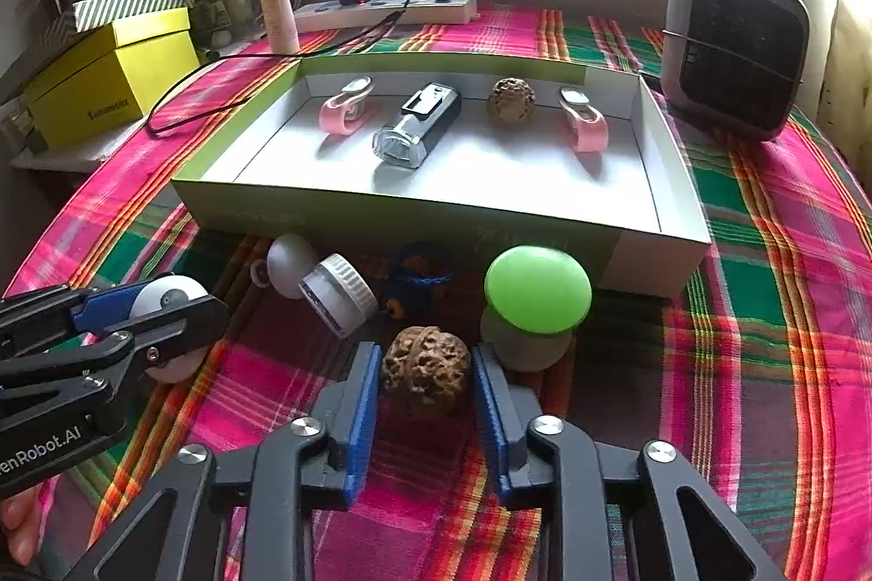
Query: Sweeping your gaze up the frame from its lower edge, which would you notice first, the power strip or the brown walnut? Answer in JSON.
Result: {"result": "the brown walnut"}
Query: Someone told to hand over the left one of the white knob and the green-capped mushroom toy, as seen in this photo, gives the white knob. Was that wrong? Answer in JSON.
Result: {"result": "no"}
Query: Which way would a fan aimed from the green-capped mushroom toy at the white knob push the air, right or left as seen by the camera? Answer in JSON.
Result: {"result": "left"}
